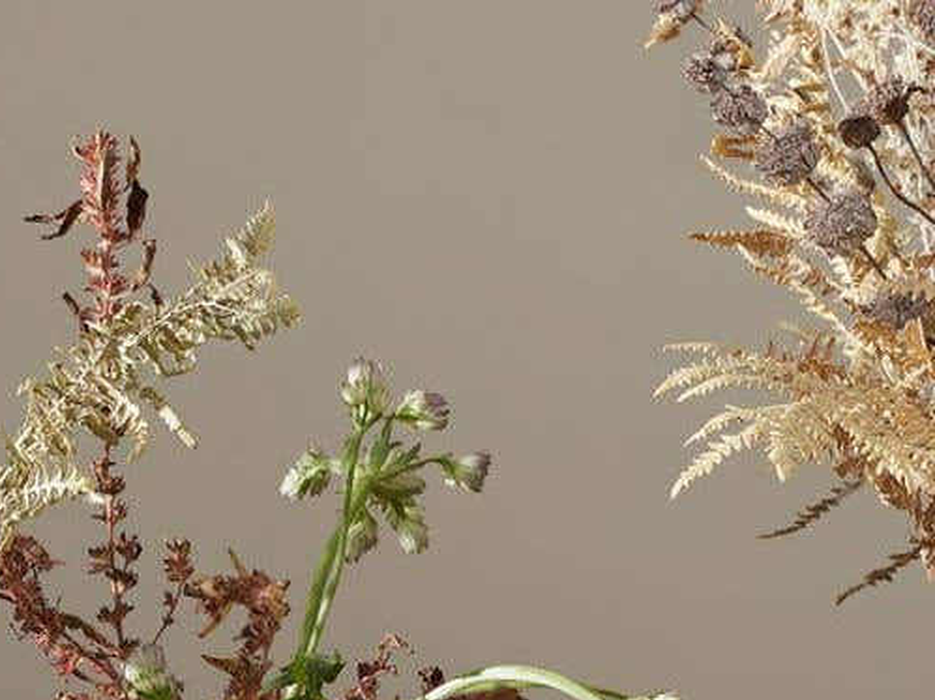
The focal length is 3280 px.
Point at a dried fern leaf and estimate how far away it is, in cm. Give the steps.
Pixel: (814, 511)
Edges: (761, 539), (860, 481)
Apparent size = √((860 − 761)² + (539 − 481)²) = 115 px
Actual size ≈ 4.2 cm
Depth = focal length × actual size ÷ apparent size = 3280 × 4.2 ÷ 115 = 119.8 cm
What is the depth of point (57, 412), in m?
1.116
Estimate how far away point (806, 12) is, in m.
1.164
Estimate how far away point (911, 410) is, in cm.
113.7
